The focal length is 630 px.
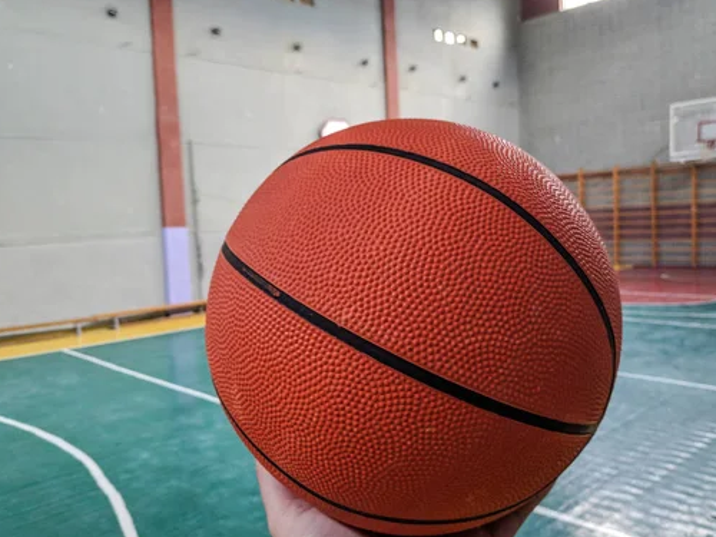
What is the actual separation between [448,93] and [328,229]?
36.5 feet

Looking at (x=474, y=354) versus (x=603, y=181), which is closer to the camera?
(x=474, y=354)

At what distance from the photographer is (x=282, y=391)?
42.7 inches

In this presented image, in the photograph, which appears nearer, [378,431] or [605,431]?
[378,431]

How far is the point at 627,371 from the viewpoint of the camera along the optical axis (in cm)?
425

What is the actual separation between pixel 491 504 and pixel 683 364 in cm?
379

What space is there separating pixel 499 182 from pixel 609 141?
12166 mm

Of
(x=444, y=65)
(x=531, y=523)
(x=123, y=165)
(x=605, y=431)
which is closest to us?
(x=531, y=523)

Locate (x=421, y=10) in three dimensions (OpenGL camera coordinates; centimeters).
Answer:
(112, 453, -1112)

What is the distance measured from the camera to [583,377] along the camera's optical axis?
1130 mm

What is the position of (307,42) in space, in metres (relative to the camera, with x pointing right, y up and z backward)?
(-0.75, 3.33, -9.34)

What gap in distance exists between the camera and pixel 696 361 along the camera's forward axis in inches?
174

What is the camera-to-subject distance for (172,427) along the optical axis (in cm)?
348

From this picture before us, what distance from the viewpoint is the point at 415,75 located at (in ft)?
36.1

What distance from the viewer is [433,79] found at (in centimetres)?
1133

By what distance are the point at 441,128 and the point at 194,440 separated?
8.15 ft

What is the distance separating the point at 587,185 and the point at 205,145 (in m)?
7.98

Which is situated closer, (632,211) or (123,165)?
(123,165)

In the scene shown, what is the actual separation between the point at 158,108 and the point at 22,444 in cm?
541

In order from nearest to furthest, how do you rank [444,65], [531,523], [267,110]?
[531,523] < [267,110] < [444,65]

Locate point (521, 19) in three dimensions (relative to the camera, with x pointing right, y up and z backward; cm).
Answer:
(346, 526, -1334)

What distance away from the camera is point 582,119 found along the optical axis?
41.1 ft

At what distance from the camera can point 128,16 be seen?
24.7ft
